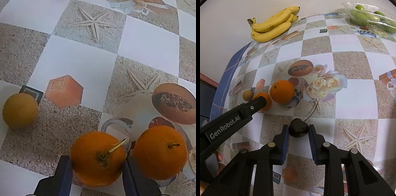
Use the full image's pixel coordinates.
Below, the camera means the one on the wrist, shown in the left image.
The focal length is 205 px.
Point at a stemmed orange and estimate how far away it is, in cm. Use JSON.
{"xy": [97, 158], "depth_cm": 12.0}
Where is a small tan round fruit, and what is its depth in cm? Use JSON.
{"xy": [21, 110], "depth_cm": 13.4}
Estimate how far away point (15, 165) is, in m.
0.138
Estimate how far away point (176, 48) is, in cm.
21.0
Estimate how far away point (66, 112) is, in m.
0.161
